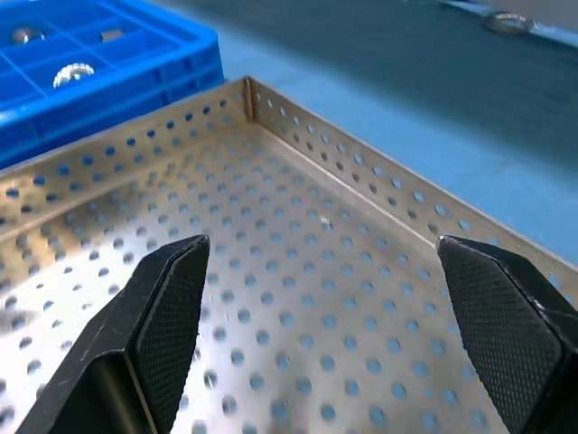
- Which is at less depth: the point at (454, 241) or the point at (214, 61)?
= point at (454, 241)
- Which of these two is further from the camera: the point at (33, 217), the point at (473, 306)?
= point at (33, 217)
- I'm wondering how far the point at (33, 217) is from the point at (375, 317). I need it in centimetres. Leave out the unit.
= 22.0
